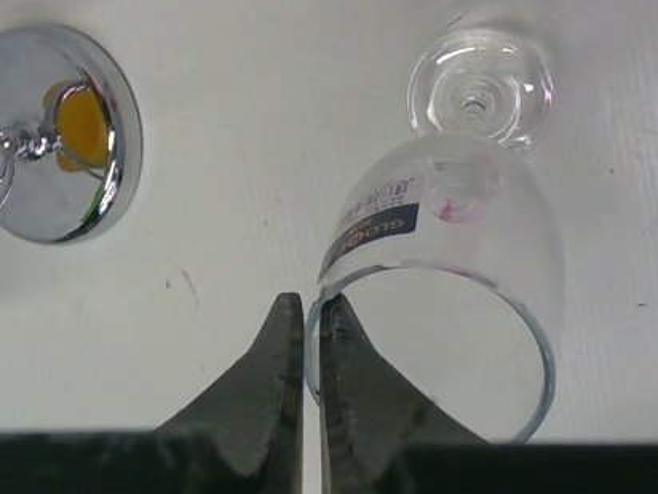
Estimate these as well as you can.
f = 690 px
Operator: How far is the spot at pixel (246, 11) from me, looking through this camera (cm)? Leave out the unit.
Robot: 39.7
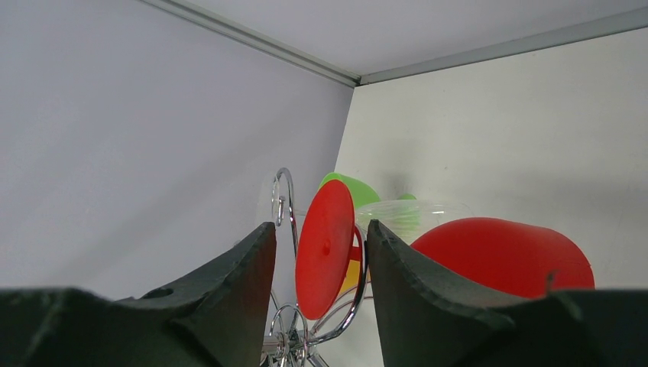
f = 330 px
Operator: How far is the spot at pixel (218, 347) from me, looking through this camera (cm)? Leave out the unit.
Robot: 6.8
